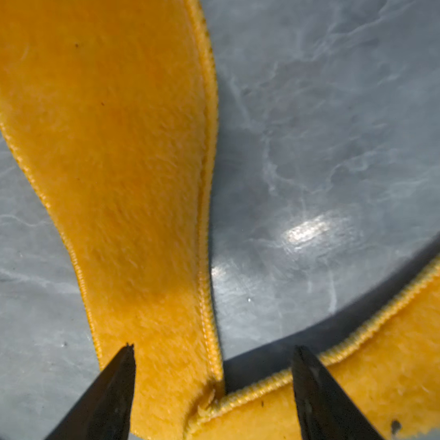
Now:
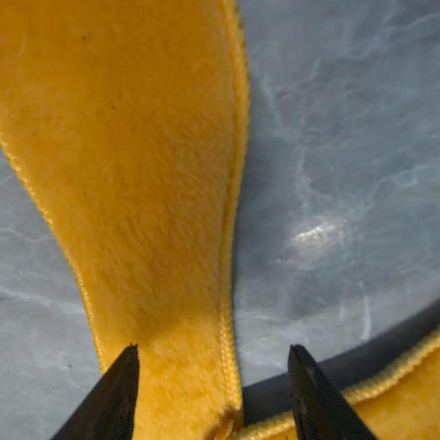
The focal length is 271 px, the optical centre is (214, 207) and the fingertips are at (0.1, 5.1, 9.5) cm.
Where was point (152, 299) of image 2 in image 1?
[138, 274]
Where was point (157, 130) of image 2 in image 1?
[139, 123]
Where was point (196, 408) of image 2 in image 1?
[181, 379]
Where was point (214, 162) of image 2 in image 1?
[188, 150]
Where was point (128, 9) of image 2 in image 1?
[113, 21]
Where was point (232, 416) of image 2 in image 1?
[213, 386]
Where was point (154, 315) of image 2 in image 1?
[140, 289]
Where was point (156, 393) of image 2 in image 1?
[144, 364]
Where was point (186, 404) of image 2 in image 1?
[172, 375]
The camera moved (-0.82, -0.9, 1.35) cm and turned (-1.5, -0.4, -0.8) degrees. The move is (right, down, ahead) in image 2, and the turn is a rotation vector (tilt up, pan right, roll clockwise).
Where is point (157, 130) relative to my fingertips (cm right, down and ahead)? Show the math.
Same point in image 1: (139, 123)
Lens distortion: small, but non-square pixels can throw off triangulation
Depth ≈ 8.8 cm
Right of the camera ≈ -1.9 cm
Down from the camera ≈ -2.3 cm
From the fingertips = (right, down, depth) − fingertips = (-1.9, -2.3, 8.8) − (0.1, 5.1, 9.5) = (-2.0, -7.4, -0.7) cm
Between the fingers? no
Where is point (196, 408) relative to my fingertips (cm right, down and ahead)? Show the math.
Same point in image 1: (181, 379)
Lens distortion: small
Without the rotation = (181, 379) rotated by (1.5, 0.4, 0.8) degrees = (181, 369)
Disparity in y = 369 − 408 = -39 px
Pixels from centre = 369 − 207 = 162 px
Depth = (focal length × move down − pixels from centre × move ahead) / disparity = (271 × (-0.9) − 162 × 1.35) / (-39) = (-243.9 − 218.7) / (-39) = -462.6 / (-39) = 11.9 cm
Right of the camera ≈ -0.8 cm
Down from the camera ≈ 8.2 cm
From the fingertips = (right, down, depth) − fingertips = (-0.8, 8.2, 11.9) − (0.1, 5.1, 9.5) = (-0.9, 3.1, 2.4) cm
Between the fingers? no
